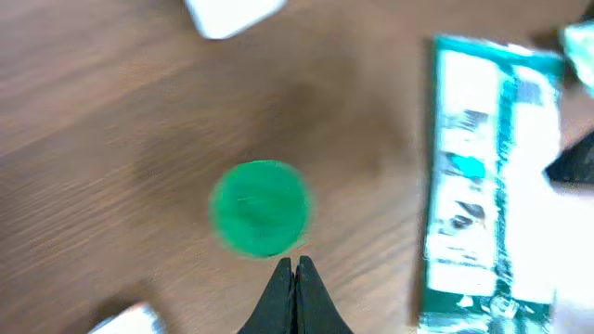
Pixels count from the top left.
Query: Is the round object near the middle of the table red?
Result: No, it's green.
Query: Please tell me the depth of the spot located at (260,209) as seen from the camera.
Result: Roughly 20.2 centimetres from the viewpoint.
Query: How far does the spot at (122,237) lie from the point of view of this shot?
Result: The spot at (122,237) sits about 26.6 centimetres away.
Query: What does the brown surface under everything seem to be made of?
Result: Wood, or a wood-look finish.
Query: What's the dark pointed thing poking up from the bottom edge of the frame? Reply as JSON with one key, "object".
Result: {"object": "gripper finger"}
